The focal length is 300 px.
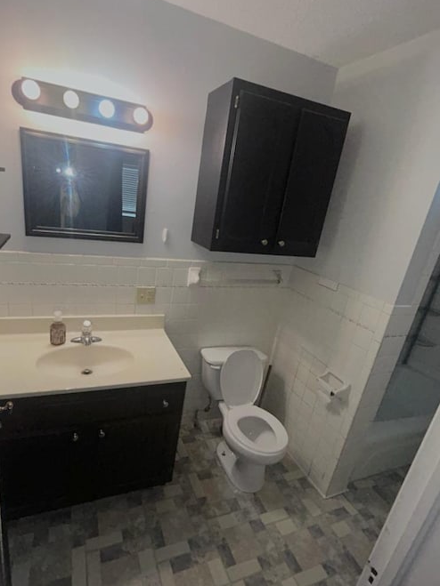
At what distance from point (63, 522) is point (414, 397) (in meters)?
2.22

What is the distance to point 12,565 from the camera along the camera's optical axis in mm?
1213

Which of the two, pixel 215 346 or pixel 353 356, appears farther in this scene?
pixel 215 346

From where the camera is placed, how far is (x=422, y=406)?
2.13m

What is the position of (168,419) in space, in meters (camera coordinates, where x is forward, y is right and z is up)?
(1.49, -0.26, -0.64)

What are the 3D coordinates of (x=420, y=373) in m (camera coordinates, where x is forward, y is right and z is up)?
(2.05, 1.29, -0.53)

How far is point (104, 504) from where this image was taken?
152 cm

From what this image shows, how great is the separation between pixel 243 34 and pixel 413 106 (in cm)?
87

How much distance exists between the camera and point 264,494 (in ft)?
5.84

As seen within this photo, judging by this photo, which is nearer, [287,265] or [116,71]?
[116,71]

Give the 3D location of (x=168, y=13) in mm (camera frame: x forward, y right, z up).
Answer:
(1401, -238, 1254)

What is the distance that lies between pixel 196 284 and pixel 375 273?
96 cm

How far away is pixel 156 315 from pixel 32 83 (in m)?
1.21

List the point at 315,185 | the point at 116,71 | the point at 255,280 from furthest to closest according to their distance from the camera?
the point at 255,280
the point at 315,185
the point at 116,71

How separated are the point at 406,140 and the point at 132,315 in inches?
63.1

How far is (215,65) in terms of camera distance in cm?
155

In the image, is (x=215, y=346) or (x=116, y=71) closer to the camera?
(x=116, y=71)

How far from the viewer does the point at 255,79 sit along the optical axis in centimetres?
163

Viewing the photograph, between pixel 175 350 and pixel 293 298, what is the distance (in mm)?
901

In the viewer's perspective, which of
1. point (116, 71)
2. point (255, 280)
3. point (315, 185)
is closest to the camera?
point (116, 71)

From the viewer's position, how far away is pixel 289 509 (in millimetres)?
1724

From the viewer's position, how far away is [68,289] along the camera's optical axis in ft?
5.07

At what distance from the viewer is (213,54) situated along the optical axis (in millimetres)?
1526
